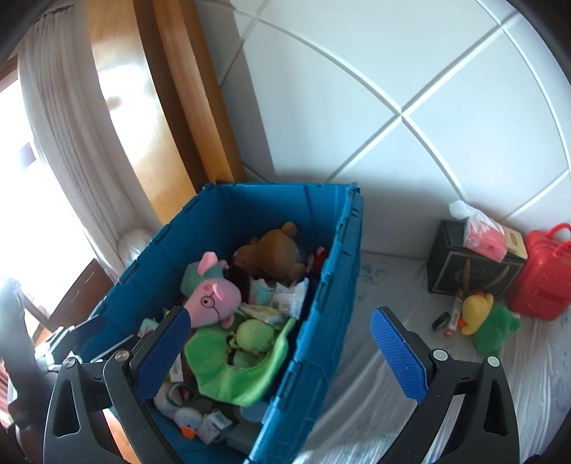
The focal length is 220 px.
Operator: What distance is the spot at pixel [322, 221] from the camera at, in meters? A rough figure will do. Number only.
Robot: 0.53
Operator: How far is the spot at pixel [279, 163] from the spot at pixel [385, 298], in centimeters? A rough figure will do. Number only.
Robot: 48
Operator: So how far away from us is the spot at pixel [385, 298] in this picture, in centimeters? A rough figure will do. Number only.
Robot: 54
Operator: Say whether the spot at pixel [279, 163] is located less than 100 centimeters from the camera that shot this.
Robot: Yep
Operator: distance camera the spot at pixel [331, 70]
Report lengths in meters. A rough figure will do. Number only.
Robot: 0.37
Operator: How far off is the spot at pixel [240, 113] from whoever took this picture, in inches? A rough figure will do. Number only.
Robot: 21
